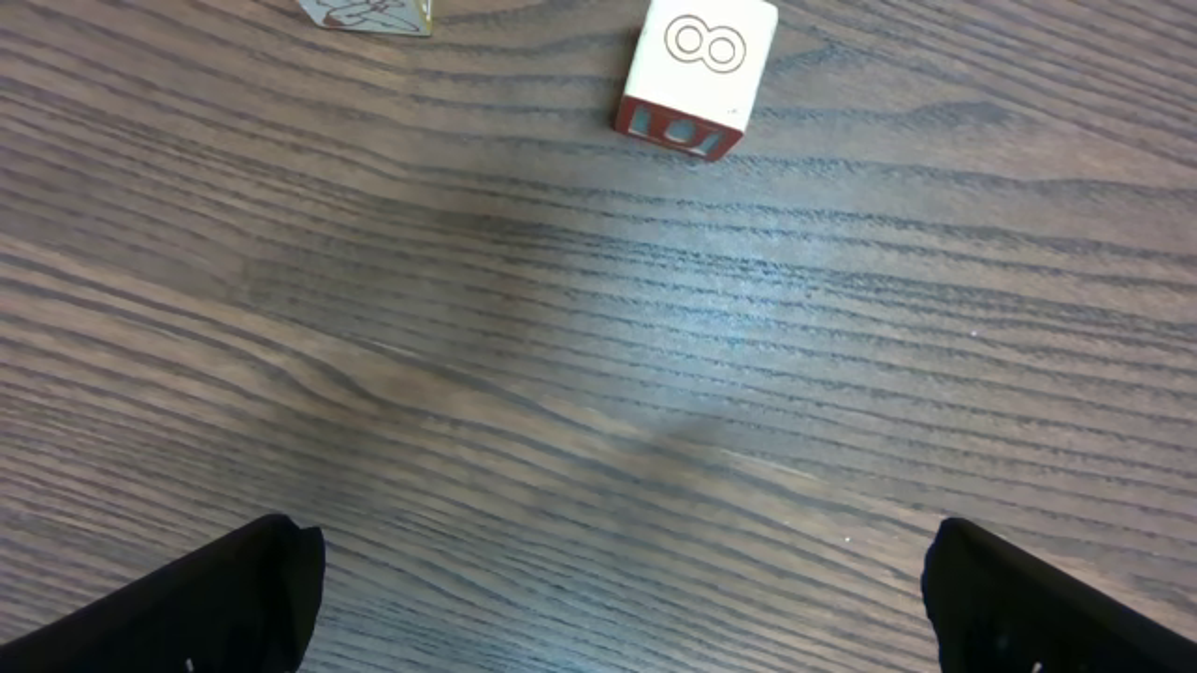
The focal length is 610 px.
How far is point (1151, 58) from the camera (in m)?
0.176
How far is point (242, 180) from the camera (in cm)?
16.5
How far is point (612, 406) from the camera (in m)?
0.172
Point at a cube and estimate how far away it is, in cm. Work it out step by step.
Position in the image: (704, 43)
Endpoints: (637, 51), (757, 87)
Span in the image = sqrt((757 - 637)**2 + (87 - 51)**2) = 125 px
Actual span ~ 2.9 cm
Distance = focal length * actual span / span in the image = 610 * 2.9 / 125 = 14.2 cm
